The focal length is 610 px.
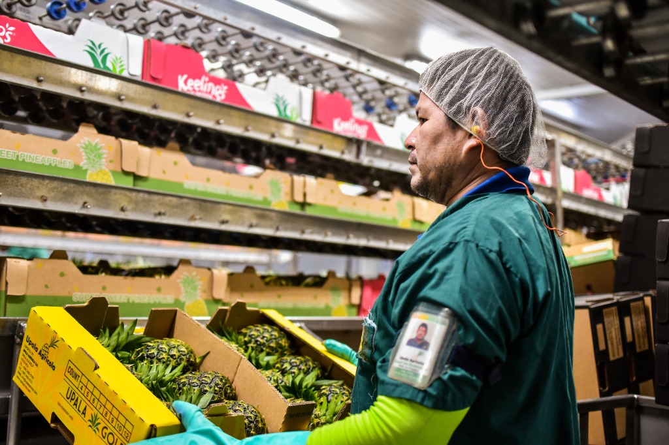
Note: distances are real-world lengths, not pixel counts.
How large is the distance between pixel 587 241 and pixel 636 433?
9.63 feet

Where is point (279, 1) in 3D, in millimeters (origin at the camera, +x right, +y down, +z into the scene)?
(-516, -2090, 5738)

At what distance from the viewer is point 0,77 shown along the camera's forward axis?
86.8 inches

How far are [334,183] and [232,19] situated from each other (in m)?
1.00

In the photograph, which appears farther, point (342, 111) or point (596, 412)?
point (342, 111)

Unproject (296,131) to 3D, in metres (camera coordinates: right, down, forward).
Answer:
(-0.20, -0.48, 3.19)

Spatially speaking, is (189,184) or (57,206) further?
(189,184)

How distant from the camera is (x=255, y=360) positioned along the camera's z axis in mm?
2141

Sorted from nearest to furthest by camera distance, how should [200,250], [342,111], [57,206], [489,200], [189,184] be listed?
[489,200]
[57,206]
[189,184]
[342,111]
[200,250]

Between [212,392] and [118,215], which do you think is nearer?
[212,392]

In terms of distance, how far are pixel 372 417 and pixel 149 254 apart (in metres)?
7.03

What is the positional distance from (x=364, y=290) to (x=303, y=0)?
3.33 metres

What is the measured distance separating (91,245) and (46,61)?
5.52 metres

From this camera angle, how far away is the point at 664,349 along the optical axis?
246 centimetres

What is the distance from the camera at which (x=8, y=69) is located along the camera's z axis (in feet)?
7.32

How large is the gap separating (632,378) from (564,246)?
1.52 m

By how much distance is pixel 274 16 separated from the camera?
3.23 metres

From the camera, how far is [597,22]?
1.11m

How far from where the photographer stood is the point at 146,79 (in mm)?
2650

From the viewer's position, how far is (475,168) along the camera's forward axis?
1483mm

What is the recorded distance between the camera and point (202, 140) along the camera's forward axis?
3.44 m

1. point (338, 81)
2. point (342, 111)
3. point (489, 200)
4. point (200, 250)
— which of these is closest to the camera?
point (489, 200)

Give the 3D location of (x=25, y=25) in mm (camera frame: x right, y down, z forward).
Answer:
(-1167, -747, 2295)
